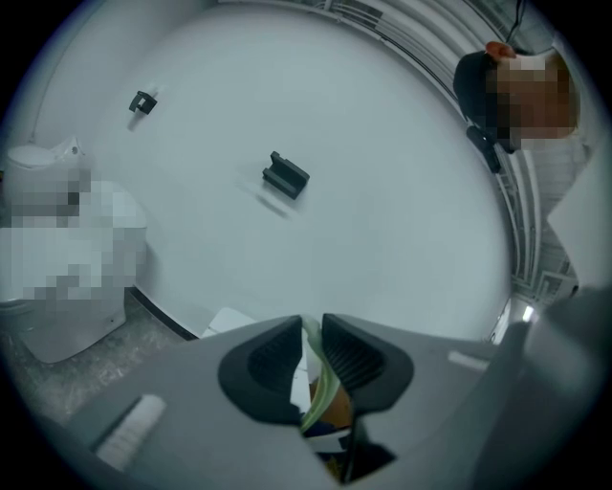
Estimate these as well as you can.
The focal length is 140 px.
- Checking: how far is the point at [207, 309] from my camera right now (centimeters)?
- about 61.6 cm
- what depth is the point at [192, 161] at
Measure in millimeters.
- about 510 mm
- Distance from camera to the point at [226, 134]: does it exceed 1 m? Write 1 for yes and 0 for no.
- 0
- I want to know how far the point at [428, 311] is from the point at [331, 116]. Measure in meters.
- about 1.353 m
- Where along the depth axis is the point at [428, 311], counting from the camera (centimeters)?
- about 80.4 cm
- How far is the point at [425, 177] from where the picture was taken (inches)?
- about 26.0 in
